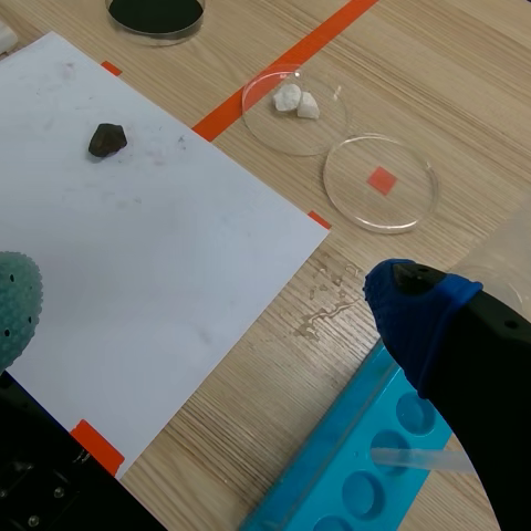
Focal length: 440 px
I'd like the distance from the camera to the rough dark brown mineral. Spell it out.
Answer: thirty-two centimetres
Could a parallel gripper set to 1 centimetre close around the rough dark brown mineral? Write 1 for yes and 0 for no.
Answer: 0
